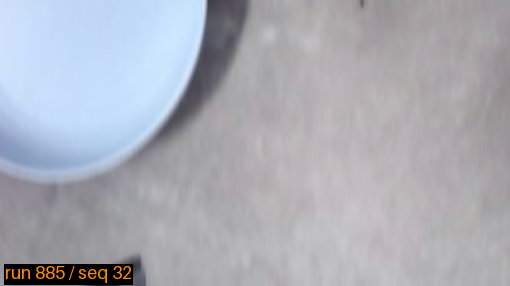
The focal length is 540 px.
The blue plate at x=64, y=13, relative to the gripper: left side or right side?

Left

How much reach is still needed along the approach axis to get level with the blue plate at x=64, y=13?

8.9 in

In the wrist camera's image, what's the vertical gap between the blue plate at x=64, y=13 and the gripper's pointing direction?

Up 1.6 in

